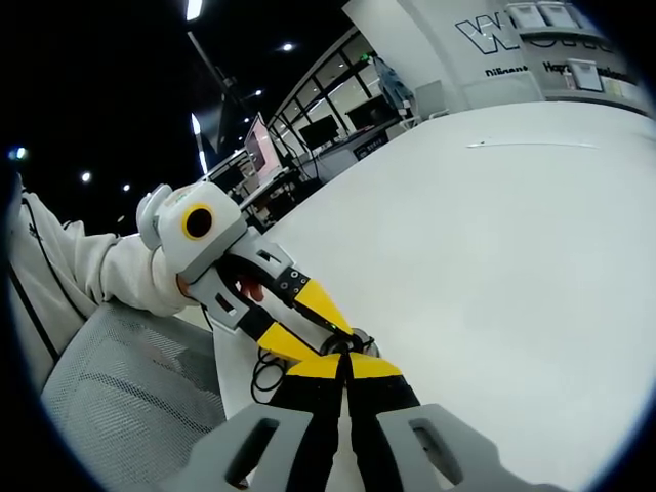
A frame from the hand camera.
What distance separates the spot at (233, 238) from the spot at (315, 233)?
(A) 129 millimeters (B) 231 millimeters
B
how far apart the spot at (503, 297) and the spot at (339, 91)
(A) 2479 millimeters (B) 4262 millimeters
B
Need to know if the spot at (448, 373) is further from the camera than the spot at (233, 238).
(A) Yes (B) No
B
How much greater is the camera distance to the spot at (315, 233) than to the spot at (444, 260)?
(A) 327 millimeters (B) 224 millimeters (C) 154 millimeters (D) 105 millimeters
B
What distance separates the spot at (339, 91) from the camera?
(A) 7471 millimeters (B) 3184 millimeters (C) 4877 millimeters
B
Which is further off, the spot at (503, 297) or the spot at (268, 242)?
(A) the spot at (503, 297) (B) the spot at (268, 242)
B
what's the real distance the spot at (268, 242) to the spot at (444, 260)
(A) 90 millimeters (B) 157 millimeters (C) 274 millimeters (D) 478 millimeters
B
